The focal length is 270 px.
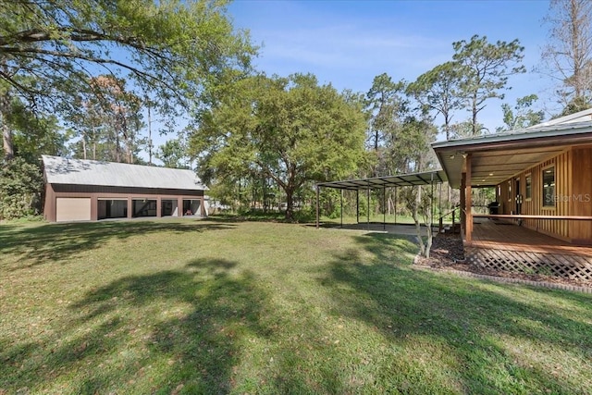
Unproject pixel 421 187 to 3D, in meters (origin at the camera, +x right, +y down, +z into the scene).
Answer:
(13.42, -1.09, 28.41)

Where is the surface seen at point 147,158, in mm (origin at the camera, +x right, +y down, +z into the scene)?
(-26324, -6888, 47031)

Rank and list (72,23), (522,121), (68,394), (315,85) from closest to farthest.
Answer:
1. (68,394)
2. (72,23)
3. (315,85)
4. (522,121)

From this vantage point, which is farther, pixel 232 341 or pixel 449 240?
pixel 449 240

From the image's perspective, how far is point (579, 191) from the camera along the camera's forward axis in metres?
6.18

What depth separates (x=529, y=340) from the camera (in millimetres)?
2818

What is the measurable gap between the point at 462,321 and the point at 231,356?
9.07ft

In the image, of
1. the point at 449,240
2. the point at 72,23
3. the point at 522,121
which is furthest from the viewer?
the point at 522,121

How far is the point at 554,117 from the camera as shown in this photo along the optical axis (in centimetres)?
1847

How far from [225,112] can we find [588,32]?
20.7 metres

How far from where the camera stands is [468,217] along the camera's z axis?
6.00m

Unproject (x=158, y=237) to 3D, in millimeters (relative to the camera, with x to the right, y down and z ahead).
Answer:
(-5624, 1628, 10859)

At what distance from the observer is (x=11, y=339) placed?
3.00 metres

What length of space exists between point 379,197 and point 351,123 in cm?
1354

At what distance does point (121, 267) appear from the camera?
6.04 metres

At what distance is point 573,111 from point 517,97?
14.3m

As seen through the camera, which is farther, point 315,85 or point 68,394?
point 315,85

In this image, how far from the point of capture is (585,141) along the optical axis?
4.98 metres

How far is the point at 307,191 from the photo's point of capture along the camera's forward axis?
899 inches

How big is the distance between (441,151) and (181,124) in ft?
36.6

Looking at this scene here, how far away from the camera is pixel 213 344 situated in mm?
2848

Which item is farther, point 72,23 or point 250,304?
point 72,23

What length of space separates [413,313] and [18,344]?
15.2 feet
